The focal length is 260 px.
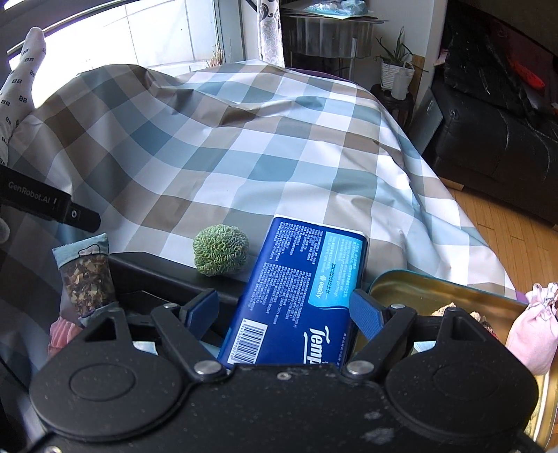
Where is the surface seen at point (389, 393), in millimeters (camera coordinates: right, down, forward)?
(22, 35, 45)

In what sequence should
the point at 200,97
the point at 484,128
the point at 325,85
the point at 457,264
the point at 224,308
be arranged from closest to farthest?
the point at 224,308 → the point at 457,264 → the point at 200,97 → the point at 325,85 → the point at 484,128

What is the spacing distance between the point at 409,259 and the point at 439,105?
0.787 meters

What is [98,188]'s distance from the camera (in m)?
0.318

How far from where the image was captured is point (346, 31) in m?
0.635

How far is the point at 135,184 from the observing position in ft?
1.209

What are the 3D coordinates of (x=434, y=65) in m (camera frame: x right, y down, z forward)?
(0.635, -0.699, 0.809)

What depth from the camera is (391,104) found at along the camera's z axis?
0.903 meters

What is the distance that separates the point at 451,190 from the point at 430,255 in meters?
0.796

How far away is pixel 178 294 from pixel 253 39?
51.70 inches

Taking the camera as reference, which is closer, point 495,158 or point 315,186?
point 315,186

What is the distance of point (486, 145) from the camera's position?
68.1cm

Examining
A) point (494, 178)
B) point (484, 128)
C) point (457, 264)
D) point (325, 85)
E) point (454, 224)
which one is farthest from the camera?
point (494, 178)

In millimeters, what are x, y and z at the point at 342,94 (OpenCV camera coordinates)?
(139, -326, 559)

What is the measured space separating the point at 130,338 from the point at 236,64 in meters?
0.753

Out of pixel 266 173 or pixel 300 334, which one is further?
pixel 266 173

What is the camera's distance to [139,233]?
33.2cm

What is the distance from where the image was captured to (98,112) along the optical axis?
329 millimetres

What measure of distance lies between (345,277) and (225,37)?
1.378 meters

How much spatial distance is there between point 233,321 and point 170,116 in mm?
443

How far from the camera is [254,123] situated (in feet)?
1.554

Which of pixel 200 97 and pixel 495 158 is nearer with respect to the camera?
pixel 200 97

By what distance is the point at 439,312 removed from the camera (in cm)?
23.9
